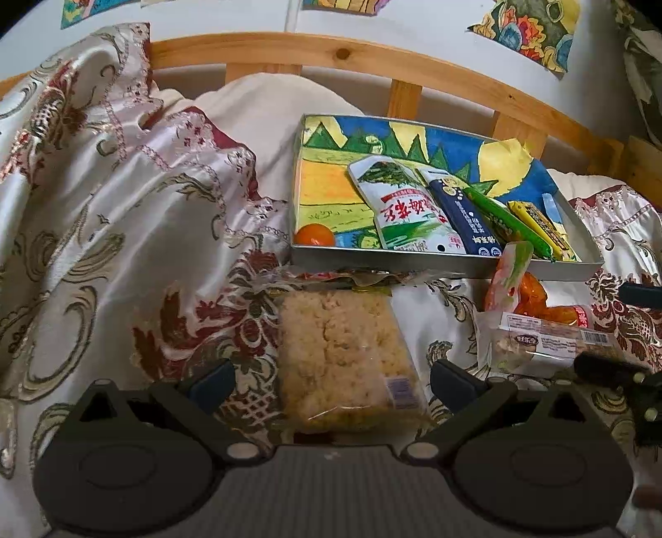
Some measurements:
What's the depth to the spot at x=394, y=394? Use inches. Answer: It's about 6.0 inches away.
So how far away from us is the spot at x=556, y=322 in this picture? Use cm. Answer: That's 18.9 centimeters.
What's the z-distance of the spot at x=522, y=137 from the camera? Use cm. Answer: Its depth is about 42.2 centimeters.
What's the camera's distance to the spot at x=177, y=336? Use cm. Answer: It's about 17.3 centimeters away.
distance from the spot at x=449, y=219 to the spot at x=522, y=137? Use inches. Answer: Straight line: 12.4 inches.
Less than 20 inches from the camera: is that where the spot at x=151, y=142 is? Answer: Yep
